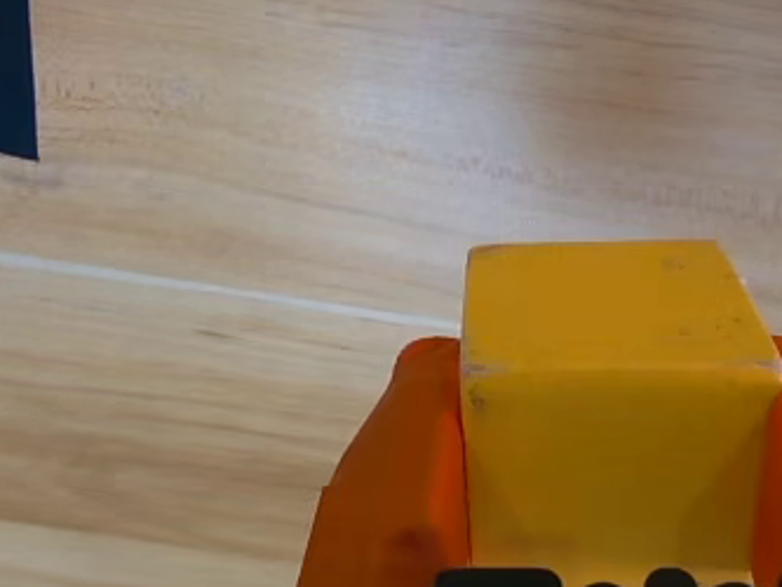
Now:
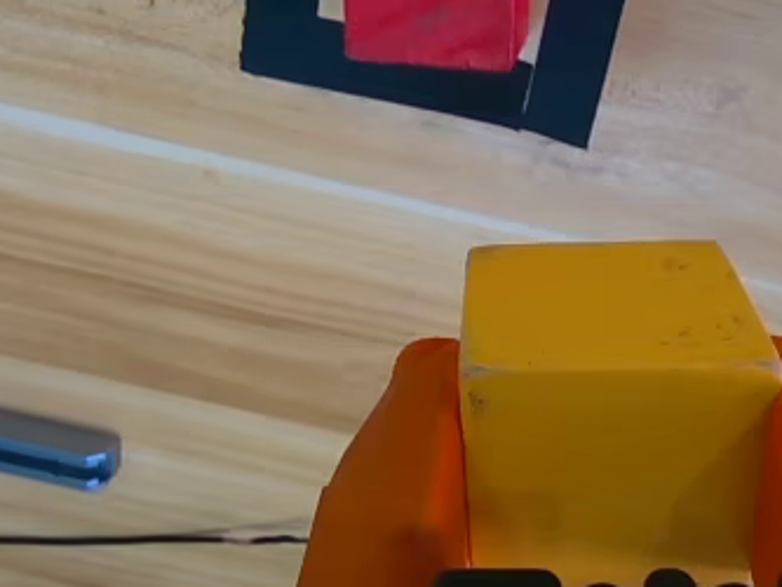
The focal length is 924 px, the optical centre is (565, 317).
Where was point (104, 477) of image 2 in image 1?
out of view
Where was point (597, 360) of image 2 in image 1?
moved
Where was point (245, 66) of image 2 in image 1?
out of view
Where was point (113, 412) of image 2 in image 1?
out of view
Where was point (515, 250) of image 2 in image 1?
moved
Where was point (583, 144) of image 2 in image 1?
[33, 155]
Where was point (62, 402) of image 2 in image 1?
out of view
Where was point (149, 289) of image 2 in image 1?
out of view
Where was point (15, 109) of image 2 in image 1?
out of view
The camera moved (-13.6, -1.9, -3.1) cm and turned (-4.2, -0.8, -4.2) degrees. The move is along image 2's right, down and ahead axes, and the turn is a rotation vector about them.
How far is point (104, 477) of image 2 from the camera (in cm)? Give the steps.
Match in image 1: out of view, so can't triangulate
Estimated depth ≈ 32.3 cm
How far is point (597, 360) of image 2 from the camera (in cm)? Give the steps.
Match in image 1: it moved, so can't triangulate
Estimated depth ≈ 12.1 cm
